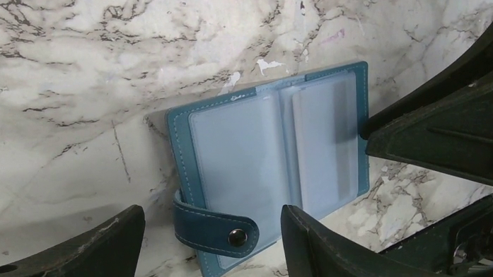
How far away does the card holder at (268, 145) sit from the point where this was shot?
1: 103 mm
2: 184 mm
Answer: 2
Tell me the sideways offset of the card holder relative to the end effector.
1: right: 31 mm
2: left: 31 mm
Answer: 1
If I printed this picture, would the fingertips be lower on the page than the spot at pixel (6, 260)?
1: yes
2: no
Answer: 2
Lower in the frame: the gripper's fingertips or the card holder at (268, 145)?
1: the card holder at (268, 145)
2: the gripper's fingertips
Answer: 2
